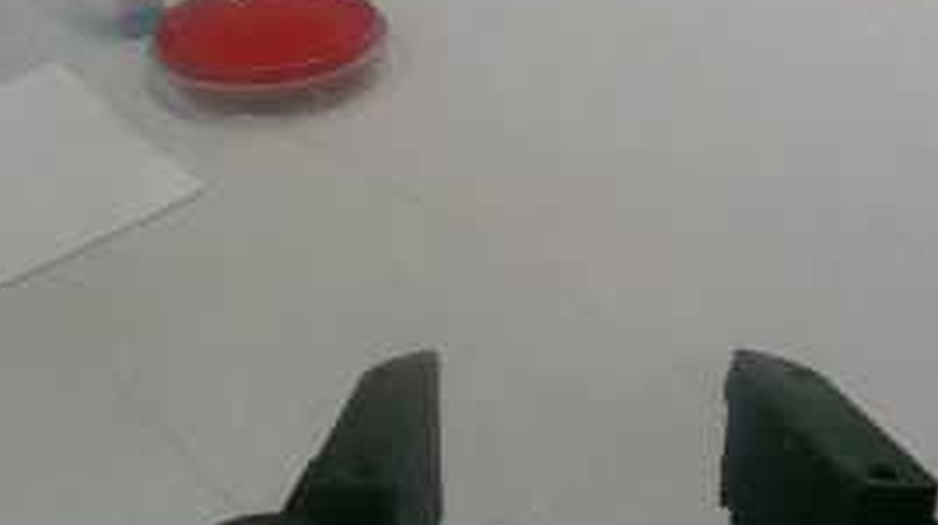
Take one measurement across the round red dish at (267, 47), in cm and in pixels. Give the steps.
Physical span ≈ 7.5 cm
Edge pixels: (152, 45), (383, 45)
Span in the image = 383 − 152 = 231 px
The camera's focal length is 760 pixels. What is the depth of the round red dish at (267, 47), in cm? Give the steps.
Distance from the camera = focal length × physical span / span in the image = 760 × 7.5 / 231 = 24.7 cm
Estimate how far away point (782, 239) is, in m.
0.207
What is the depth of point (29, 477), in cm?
15.1
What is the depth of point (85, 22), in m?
0.293
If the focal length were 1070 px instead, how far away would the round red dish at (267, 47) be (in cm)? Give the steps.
Distance from the camera = focal length × physical span / span in the image = 1070 × 7.5 / 231 = 34.7 cm
